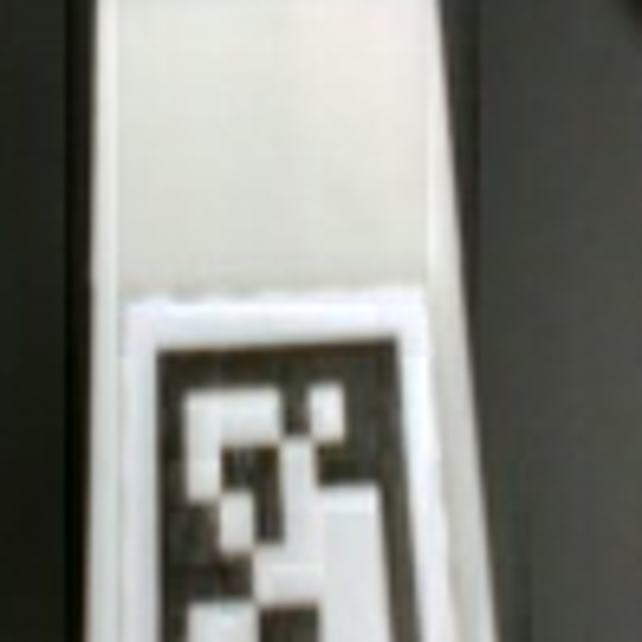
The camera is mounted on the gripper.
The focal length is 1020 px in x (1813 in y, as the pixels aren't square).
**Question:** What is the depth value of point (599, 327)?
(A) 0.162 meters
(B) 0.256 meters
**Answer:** (A) 0.162 meters

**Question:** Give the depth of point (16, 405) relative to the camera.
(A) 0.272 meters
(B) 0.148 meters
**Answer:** (B) 0.148 meters

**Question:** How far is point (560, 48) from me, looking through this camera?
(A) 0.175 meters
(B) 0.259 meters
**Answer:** (A) 0.175 meters

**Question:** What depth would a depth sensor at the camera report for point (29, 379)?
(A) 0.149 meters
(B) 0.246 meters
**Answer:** (A) 0.149 meters

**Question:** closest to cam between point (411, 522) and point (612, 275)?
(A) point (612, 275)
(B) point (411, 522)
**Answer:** (B) point (411, 522)

